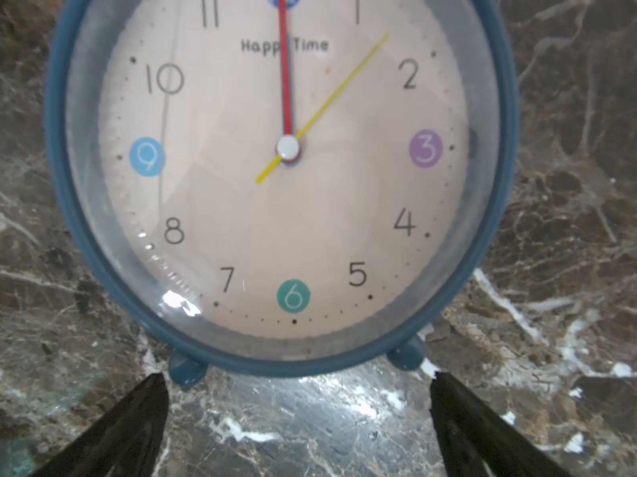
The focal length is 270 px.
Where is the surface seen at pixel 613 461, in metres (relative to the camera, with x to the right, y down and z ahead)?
(0.143, 0.102, 0.142)

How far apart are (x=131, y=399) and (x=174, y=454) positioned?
6.4 centimetres

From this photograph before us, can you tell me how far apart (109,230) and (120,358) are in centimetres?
7.0

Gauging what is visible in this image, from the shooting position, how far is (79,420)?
11.0cm

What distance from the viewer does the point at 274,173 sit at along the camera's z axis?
0.255ft

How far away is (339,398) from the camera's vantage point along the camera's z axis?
12.2 cm

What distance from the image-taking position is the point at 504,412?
13.2 centimetres

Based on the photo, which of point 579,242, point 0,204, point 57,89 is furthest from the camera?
point 579,242

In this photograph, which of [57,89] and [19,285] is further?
[19,285]

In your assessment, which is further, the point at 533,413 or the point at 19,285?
the point at 533,413

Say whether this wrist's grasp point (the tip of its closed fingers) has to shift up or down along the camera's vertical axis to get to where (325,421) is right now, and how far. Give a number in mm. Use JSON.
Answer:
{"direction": "down", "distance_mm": 28}

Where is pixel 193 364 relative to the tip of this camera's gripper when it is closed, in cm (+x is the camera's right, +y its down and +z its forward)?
(-3.0, -1.5, -1.8)

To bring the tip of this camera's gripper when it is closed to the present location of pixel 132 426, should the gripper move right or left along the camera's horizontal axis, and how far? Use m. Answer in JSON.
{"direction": "left", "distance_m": 0.045}

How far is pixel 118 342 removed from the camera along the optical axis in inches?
4.25

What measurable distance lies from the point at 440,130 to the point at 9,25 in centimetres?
15.4

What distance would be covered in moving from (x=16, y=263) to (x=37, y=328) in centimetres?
2.7

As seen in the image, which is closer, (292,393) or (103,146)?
(103,146)

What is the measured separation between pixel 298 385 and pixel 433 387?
55mm

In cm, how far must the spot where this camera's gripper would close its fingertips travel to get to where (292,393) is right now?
2.9

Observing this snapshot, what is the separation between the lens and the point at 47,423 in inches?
4.28

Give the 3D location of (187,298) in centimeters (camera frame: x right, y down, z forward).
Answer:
(-4.0, 1.7, 7.8)

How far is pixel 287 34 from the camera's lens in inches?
2.87

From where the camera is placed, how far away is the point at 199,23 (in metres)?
0.07

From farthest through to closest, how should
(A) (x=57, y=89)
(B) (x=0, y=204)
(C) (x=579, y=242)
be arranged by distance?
(C) (x=579, y=242), (B) (x=0, y=204), (A) (x=57, y=89)

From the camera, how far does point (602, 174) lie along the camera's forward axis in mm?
122

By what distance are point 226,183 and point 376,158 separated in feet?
0.15

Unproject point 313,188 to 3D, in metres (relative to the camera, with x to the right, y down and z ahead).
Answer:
(-0.002, -0.014, 0.079)
